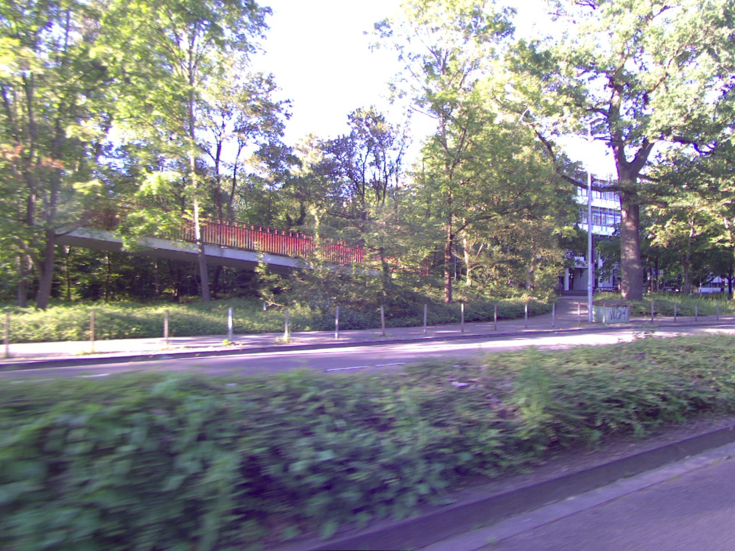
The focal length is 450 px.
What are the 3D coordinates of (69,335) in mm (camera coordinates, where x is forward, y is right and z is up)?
(12018, -8022, -1566)

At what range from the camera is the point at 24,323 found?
11886mm

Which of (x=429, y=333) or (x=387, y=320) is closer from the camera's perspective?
(x=429, y=333)

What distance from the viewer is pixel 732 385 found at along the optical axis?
5.19 metres

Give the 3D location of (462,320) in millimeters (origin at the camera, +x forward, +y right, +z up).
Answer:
(18421, 3856, -1765)

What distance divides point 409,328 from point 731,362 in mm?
9987

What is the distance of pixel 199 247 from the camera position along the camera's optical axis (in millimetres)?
19011

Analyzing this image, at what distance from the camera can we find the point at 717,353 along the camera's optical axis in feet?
19.3

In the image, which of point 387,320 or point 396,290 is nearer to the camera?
point 387,320

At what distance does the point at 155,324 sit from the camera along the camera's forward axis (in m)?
13.2

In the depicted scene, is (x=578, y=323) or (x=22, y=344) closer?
(x=22, y=344)

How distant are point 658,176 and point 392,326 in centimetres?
2212

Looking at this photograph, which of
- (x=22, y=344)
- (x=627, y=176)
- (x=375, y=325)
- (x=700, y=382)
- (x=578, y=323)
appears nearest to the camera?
(x=700, y=382)

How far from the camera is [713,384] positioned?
519cm

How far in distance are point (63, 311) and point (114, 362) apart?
533 cm

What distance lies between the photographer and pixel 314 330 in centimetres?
1432

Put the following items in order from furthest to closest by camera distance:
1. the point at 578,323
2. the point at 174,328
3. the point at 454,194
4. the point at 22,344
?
the point at 454,194
the point at 578,323
the point at 174,328
the point at 22,344

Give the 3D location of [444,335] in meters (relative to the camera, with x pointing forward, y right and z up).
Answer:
(14.26, 2.41, -1.83)

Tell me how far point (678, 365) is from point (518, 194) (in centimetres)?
1331

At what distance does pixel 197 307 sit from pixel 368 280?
697cm

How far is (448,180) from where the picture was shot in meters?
18.1

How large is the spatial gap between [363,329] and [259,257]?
23.5 feet

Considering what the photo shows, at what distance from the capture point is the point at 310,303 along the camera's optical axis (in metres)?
15.8
